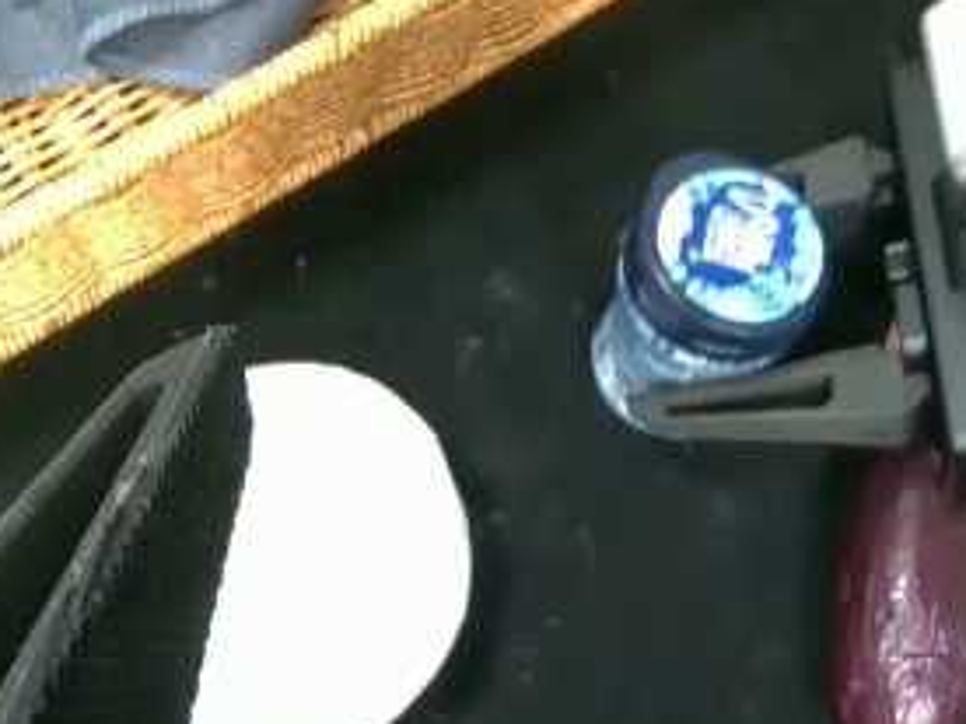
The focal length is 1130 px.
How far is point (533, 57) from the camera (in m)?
0.356
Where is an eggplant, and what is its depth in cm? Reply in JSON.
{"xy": [925, 533], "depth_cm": 29.8}
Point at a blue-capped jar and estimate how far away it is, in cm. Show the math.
Location: (722, 257)
Edges: (670, 383), (769, 174)
Size in pixels = √((769 − 670)² + (383 − 174)²) = 231 px
Actual size ≈ 5.8 cm
Depth = focal length × actual size / size in pixels = 1130 × 5.8 / 231 = 28.4 cm
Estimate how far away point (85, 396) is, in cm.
31.7
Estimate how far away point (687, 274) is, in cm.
26.2
